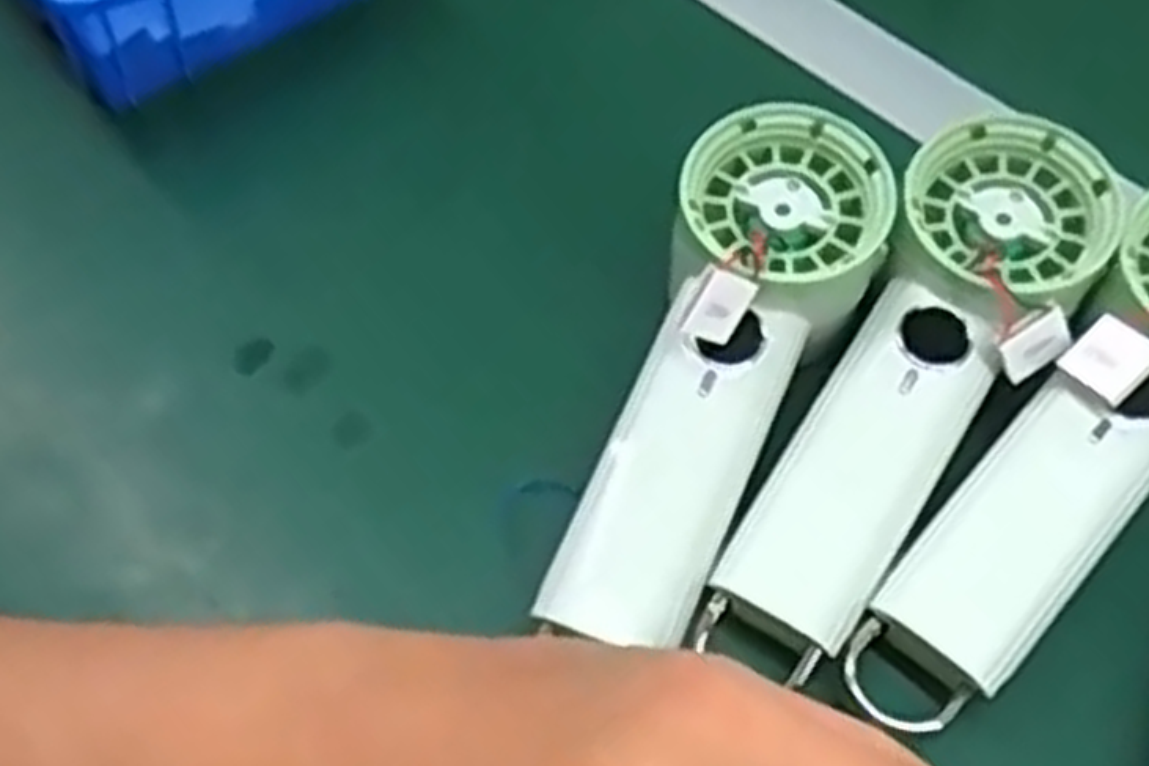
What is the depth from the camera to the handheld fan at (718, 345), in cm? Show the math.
Edges: (818, 106), (635, 645)
Actual size across the view ≈ 16.7 cm
Size in the image = sqrt((818 - 635)^2 + (645 - 106)^2) = 569 px
Focal length ≈ 1260 px
Distance = focal length * actual size / size in the image = 1260 * 16.7 / 569 = 37.0 cm
